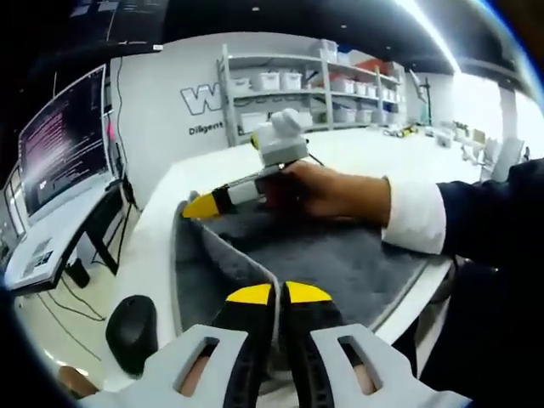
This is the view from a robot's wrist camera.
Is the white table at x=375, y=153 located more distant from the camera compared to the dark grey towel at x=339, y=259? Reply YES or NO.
YES
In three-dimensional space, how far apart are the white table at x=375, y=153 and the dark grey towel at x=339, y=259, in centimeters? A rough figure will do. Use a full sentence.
The distance from the white table at x=375, y=153 to the dark grey towel at x=339, y=259 is 59 centimetres.
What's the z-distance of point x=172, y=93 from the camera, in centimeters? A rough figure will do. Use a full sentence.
As far as I can tell, point x=172, y=93 is 199 centimetres from the camera.
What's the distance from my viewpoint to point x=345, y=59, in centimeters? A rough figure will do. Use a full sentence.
The distance from the camera to point x=345, y=59 is 231 centimetres.
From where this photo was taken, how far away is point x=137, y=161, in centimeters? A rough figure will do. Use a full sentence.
The distance from the camera to point x=137, y=161 is 207 centimetres.
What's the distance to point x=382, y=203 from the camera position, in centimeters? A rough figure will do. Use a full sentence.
Point x=382, y=203 sits 21 centimetres from the camera.
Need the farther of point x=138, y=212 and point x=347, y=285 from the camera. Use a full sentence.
Of point x=138, y=212 and point x=347, y=285, the one sitting further away is point x=138, y=212.
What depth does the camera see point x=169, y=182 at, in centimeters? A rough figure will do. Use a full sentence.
Point x=169, y=182 is at a depth of 61 centimetres.
